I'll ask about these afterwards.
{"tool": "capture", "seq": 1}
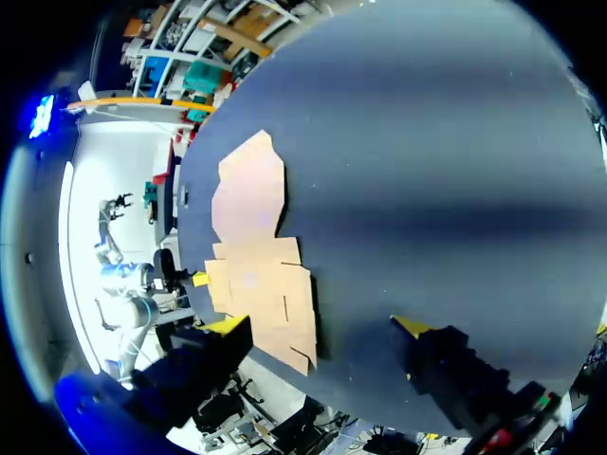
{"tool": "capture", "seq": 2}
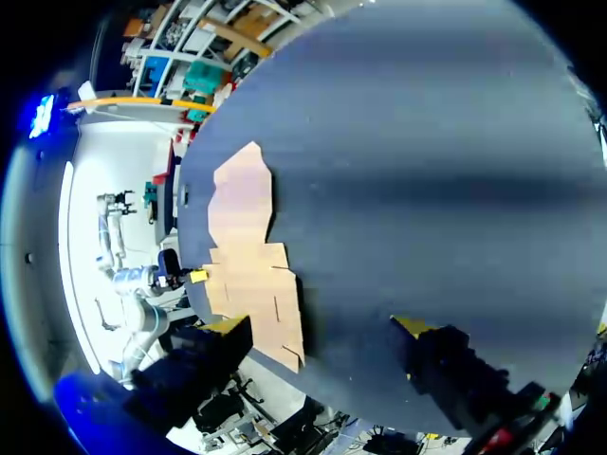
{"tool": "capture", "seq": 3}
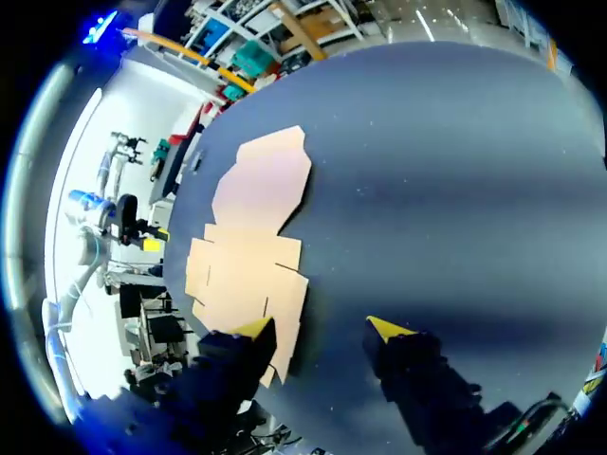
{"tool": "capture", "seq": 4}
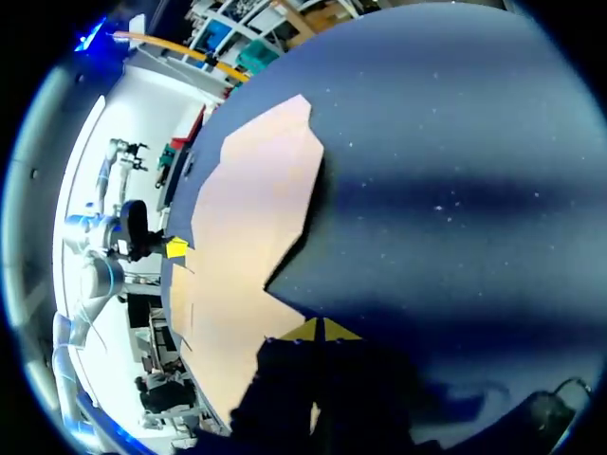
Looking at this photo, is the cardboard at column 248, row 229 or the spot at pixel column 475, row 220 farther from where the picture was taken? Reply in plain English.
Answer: Farther: the cardboard at column 248, row 229
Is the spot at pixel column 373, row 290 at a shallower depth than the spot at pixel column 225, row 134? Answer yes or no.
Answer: yes
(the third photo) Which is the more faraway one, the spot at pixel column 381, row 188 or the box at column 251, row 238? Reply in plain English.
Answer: I think the box at column 251, row 238.
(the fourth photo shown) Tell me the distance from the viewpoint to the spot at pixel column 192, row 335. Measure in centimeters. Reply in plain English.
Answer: It's roughly 25 centimetres from the lens.
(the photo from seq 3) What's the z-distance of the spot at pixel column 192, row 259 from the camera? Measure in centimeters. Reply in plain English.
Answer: 40 centimetres, roughly.
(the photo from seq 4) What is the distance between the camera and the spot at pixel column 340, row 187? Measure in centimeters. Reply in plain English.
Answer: Around 12 centimetres.
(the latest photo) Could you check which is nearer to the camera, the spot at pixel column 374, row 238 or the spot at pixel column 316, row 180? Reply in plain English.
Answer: The spot at pixel column 374, row 238, by the look of it.
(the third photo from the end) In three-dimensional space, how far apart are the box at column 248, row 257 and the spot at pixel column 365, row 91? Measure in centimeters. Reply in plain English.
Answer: 32 centimetres
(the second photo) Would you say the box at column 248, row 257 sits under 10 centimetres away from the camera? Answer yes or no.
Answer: no
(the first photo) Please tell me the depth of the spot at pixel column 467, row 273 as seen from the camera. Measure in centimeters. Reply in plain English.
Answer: The depth is 14 centimetres.
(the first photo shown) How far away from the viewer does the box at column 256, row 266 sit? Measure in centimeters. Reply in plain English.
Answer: It's roughly 33 centimetres from the lens.
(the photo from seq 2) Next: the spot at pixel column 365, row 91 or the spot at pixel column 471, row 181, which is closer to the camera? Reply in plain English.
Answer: I'd say the spot at pixel column 471, row 181.
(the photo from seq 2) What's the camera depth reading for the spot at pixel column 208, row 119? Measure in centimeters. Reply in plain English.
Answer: 48 centimetres, roughly.
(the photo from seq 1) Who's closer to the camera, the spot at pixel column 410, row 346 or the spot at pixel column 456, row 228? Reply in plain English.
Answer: Should be the spot at pixel column 410, row 346.
